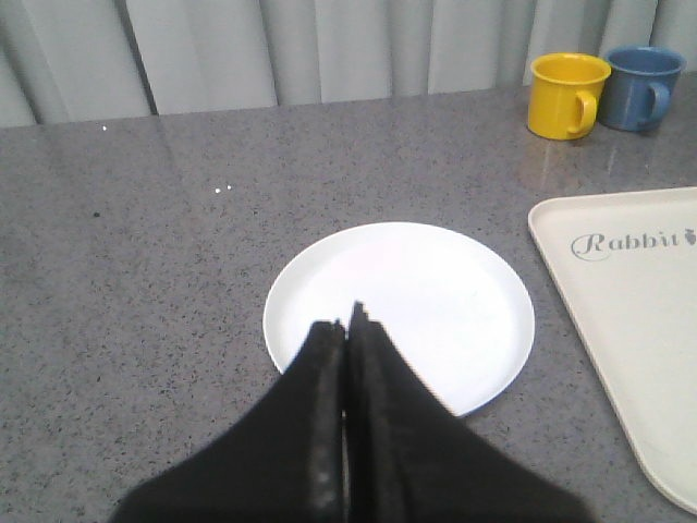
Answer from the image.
Operator: What is the depth value of the surface at 7,434, in meters? Roughly is fine.
Robot: 0.34 meters
Operator: What's the length of the vector from the surface at 428,197 to the surface at 138,135, in meters? Roughly is fine.
Robot: 0.37 meters
Operator: How far back from the lens is the surface at 428,197, in meters? Roughly is fine.
Robot: 0.51 meters
Operator: Could you work out the distance between the surface at 175,341 and the surface at 639,263, in meters? Roughly is fine.
Robot: 0.35 meters
Operator: What's the length of the vector from the surface at 167,328 to the surface at 7,434, in meters? Roughly is fine.
Robot: 0.12 meters
